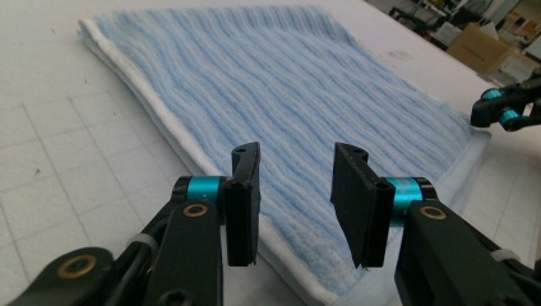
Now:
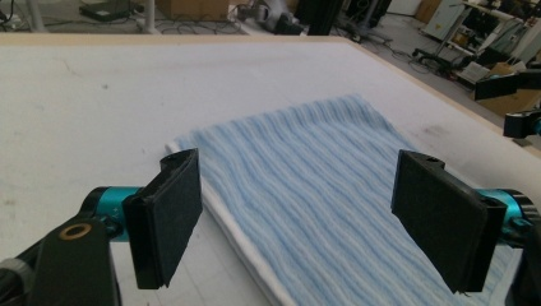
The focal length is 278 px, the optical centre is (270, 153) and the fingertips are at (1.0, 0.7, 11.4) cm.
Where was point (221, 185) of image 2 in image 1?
[144, 61]
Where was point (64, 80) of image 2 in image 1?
out of view
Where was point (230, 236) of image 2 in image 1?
[151, 112]
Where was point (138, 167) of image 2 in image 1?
[45, 44]
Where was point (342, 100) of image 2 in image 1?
[301, 8]
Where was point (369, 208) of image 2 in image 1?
[318, 102]
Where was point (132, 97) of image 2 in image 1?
out of view
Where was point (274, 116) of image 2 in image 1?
[221, 12]
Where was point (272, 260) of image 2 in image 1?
[199, 134]
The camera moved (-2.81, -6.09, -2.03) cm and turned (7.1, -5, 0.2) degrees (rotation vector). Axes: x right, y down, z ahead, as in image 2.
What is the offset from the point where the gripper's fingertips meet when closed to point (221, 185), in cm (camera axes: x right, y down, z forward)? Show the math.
Match in image 1: (144, 61)
Lens distortion: small
With the camera's turn undone = (144, 61) rotated by (-7.1, 5, -0.2) degrees = (175, 101)
Disparity in y = 101 - 185 = -84 px
Pixels from centre = 101 - 153 = -52 px
Depth = (focal length * move down - pixels from centre * move ahead) / disparity = (278 * (-6.09) - (-52) * (-2.03)) / (-84) = (-1693.02 - 105.56) / (-84) = -1798.58 / (-84) = 21.4 cm
Right of the camera = (x - centre x) * depth / focal length = (221 - 270) * 21.4 / 278 = -3.8 cm
Down from the camera = (y - centre y) * depth / focal length = (185 - 153) * 21.4 / 278 = 2.5 cm
Offset = (right, down, depth) - fingertips = (-3.8, 2.5, 21.4) - (1.0, 0.7, 11.4) = (-4.8, 1.8, 10.0) cm
Between the fingers? no
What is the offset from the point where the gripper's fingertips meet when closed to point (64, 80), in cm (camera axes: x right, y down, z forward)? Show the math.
Match in image 1: out of view, so can't triangulate
Depth ~ 26.3 cm
Right of the camera ~ -19.8 cm
Down from the camera ~ -6.9 cm
Offset = (right, down, depth) - fingertips = (-19.8, -6.9, 26.3) - (1.0, 0.7, 11.4) = (-20.8, -7.6, 14.9) cm
Between the fingers? no
